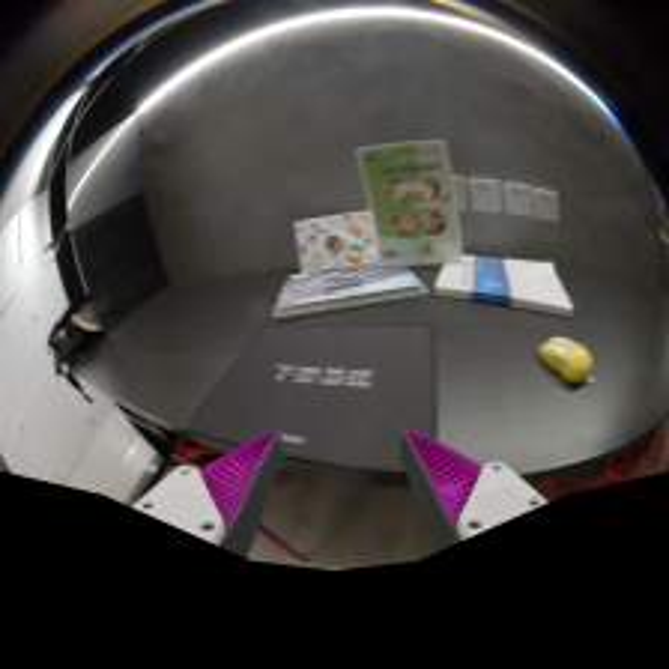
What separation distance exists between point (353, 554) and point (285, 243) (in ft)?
4.01

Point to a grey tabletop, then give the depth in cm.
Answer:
(180, 344), 48.3 cm

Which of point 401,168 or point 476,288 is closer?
point 476,288

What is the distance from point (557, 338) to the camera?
27.5 centimetres

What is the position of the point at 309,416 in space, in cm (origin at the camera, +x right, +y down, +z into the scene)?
(-2.9, 9.4, 28.5)

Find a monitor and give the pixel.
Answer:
(114, 255)

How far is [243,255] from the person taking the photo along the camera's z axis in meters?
0.81

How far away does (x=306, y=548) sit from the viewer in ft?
2.73

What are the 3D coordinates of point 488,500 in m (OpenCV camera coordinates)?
(0.054, 0.058, 0.065)

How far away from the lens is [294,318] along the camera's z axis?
0.50 m

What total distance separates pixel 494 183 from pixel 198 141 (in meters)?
0.93

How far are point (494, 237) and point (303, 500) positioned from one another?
1300mm

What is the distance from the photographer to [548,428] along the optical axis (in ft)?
0.65

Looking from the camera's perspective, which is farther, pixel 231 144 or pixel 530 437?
pixel 231 144

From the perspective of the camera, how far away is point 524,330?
1.149 feet

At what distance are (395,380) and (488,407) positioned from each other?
0.12 m

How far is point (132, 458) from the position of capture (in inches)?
44.60

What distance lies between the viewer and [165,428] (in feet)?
1.01

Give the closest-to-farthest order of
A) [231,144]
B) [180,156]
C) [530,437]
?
1. [530,437]
2. [231,144]
3. [180,156]

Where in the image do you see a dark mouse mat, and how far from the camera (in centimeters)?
[324,398], 30.6 centimeters
